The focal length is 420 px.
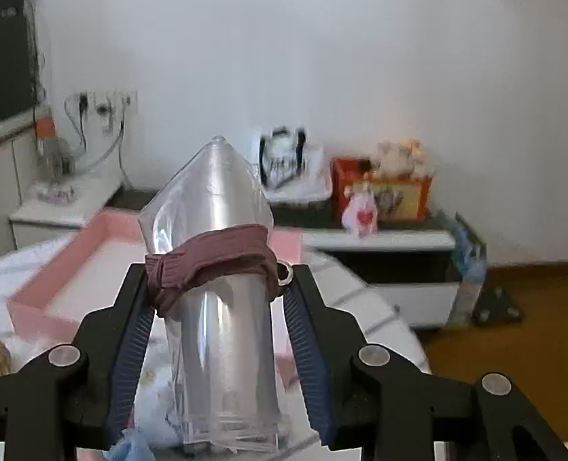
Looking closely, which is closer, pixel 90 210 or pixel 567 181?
pixel 90 210

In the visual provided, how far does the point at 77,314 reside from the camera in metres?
0.427

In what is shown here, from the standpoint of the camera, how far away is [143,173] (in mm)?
1565

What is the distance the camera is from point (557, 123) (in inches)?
62.75

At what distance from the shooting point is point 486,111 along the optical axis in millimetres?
1552

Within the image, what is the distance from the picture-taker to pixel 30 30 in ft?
4.096

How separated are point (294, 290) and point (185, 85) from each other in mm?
1469

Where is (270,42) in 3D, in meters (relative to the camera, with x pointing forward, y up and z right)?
(1.385, 0.663, -0.034)

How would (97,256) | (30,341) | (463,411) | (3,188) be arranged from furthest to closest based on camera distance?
(3,188), (97,256), (30,341), (463,411)

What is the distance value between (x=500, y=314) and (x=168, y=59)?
5.604 ft

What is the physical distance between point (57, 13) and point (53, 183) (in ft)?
2.185

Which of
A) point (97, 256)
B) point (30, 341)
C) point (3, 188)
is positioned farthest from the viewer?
point (3, 188)

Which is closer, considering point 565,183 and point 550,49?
point 550,49

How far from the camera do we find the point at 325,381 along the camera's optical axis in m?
0.081

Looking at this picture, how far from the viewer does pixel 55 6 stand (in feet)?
4.088

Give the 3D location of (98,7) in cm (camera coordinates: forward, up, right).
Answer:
(126.9, 81.3, -66.3)

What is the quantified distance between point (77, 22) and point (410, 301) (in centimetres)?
159.1

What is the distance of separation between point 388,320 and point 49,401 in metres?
0.452

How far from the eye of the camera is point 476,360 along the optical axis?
1434mm

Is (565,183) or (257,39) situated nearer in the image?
(257,39)

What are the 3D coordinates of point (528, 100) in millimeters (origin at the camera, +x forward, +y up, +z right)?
(1539, 510, 1088)

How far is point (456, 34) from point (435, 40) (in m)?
0.100

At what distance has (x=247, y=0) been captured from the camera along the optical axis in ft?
4.297
